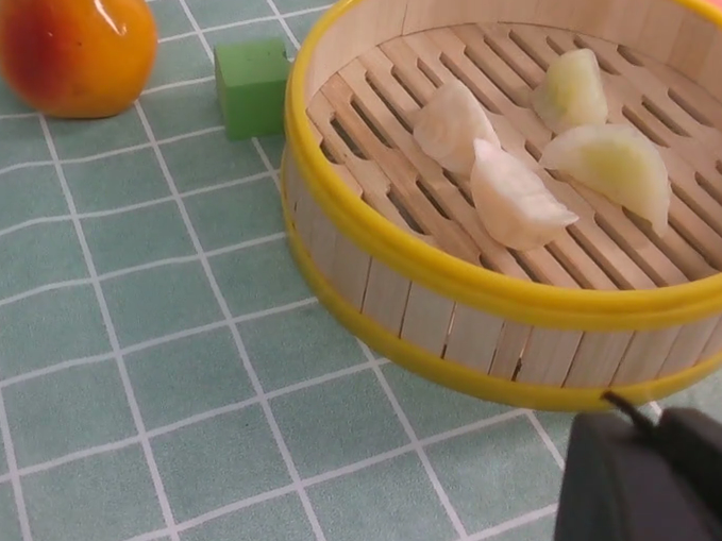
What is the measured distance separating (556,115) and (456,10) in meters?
0.085

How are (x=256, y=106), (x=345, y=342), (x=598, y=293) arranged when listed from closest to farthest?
1. (x=598, y=293)
2. (x=345, y=342)
3. (x=256, y=106)

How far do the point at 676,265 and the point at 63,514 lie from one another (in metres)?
0.254

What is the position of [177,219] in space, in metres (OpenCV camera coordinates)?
(-0.085, -0.024, 0.437)

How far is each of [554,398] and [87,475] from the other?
0.176m

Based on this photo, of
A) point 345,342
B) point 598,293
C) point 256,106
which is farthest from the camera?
point 256,106

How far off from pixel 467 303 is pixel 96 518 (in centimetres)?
15.1

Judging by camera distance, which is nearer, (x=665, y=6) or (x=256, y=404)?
(x=256, y=404)

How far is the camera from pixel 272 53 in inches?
18.36

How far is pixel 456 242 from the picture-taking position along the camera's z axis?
0.395 metres

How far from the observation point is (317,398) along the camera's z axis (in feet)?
1.243

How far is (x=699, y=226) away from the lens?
0.409m

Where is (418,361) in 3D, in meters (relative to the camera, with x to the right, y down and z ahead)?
(0.022, 0.036, 0.380)

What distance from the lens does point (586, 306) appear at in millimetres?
335

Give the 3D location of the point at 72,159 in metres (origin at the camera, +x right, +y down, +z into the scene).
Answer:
(-0.140, -0.054, 0.457)

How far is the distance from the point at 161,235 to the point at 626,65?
24.2 centimetres

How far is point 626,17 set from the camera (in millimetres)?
474

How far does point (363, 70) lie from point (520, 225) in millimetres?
124

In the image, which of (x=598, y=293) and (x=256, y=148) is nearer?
(x=598, y=293)

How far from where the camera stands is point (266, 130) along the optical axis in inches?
18.73

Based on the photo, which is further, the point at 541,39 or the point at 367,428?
the point at 541,39

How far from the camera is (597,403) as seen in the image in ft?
1.238

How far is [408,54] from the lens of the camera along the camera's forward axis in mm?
473
